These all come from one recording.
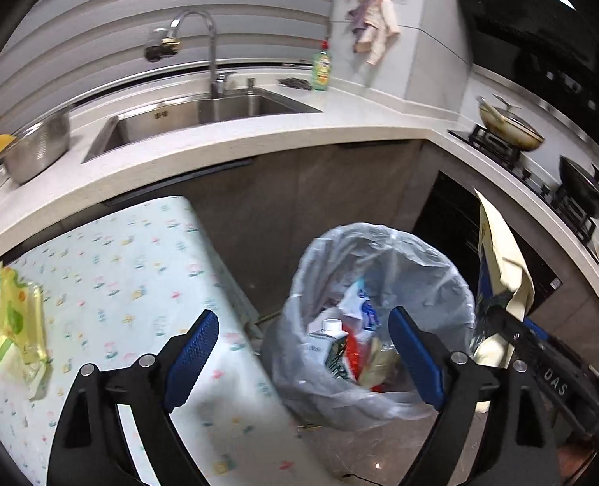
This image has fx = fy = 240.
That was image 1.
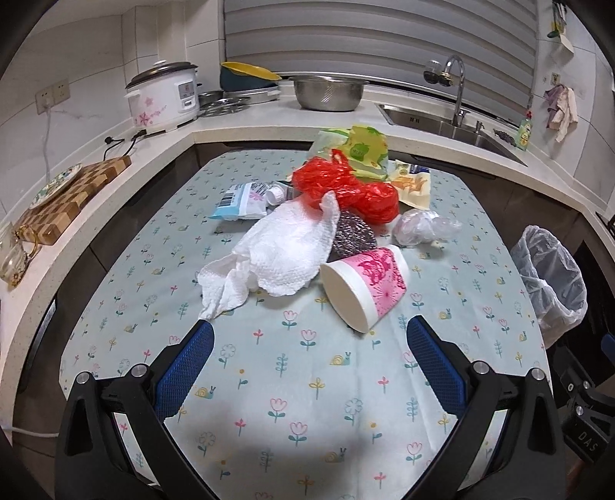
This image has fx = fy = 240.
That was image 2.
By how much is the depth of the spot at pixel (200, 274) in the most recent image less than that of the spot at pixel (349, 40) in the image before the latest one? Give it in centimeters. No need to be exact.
50 cm.
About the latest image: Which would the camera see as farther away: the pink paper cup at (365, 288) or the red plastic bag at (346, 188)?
The red plastic bag.
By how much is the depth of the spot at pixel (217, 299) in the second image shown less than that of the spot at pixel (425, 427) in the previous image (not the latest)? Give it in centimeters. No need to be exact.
43 cm.
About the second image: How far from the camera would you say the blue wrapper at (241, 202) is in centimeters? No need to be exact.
33 cm.
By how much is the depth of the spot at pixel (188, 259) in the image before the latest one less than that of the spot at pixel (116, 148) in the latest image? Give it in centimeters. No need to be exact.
30 cm.
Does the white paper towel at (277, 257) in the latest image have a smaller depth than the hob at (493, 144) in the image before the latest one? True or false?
True.
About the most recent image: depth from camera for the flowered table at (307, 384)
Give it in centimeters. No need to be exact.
20 cm.
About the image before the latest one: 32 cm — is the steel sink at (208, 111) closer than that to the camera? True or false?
False.
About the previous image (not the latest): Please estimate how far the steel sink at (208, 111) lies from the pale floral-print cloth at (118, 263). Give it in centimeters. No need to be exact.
66 cm.
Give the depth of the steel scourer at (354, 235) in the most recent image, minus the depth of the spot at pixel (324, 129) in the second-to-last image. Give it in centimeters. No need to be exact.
-18 cm.
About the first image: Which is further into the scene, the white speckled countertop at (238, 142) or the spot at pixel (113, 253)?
The white speckled countertop at (238, 142).
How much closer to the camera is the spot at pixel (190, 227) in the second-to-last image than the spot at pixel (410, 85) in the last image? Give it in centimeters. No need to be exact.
55 cm.
